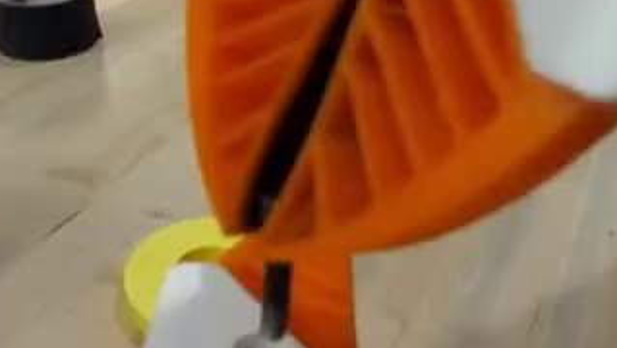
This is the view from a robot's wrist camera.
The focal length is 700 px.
The range from the camera to the surface at <66, 57> is 24 inches.
The depth of the surface at <134, 57> is 24 inches.
The estimated depth of the surface at <200, 221> from the camera is 16 inches.
The surface at <20, 341> sits 14 inches from the camera.
Seen from the camera, the surface at <91, 37> lies further off than the surface at <312, 31> by about 19 inches.
From the surface at <594, 41> to the surface at <20, 341> it is 13 inches.
